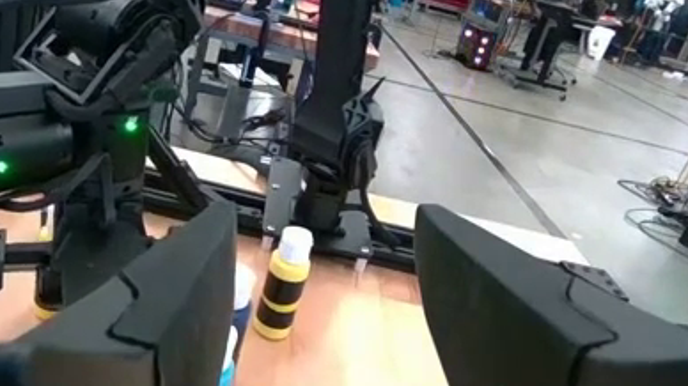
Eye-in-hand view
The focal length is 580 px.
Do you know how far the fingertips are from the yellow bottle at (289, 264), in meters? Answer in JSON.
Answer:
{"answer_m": 0.380}
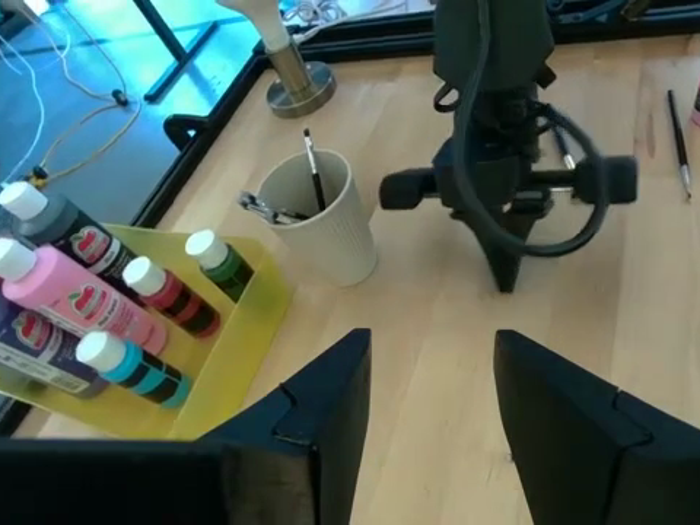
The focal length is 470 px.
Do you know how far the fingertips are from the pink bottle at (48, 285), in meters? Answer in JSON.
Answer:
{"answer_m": 0.369}
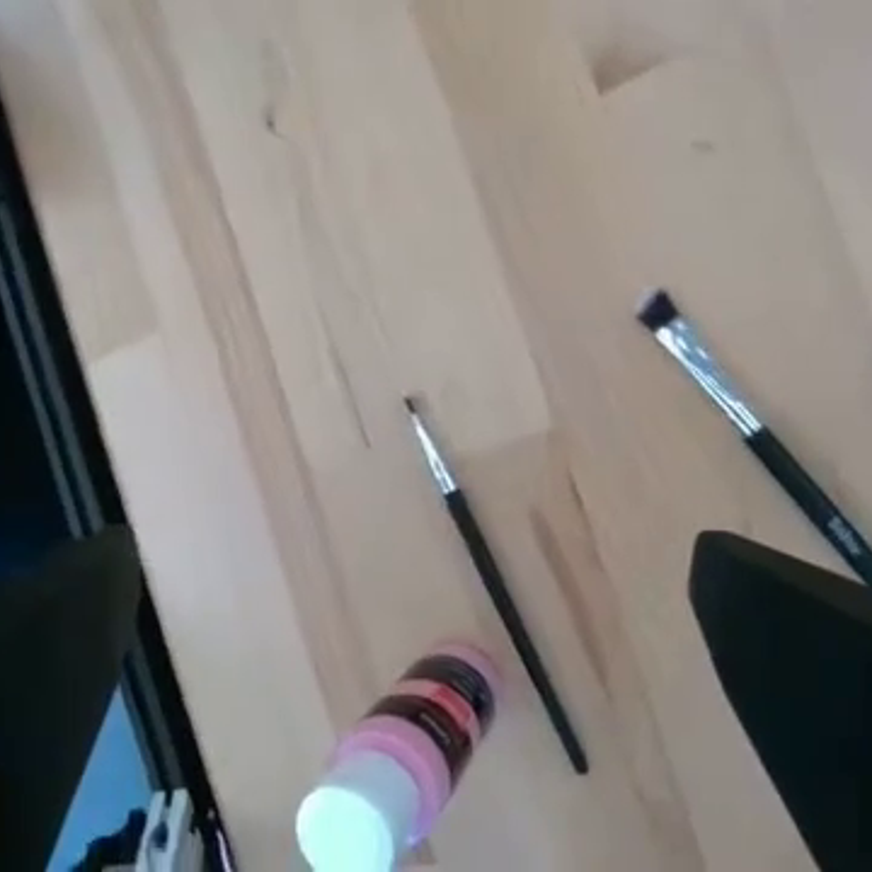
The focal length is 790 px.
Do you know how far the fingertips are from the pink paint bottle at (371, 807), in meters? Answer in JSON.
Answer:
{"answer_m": 0.111}
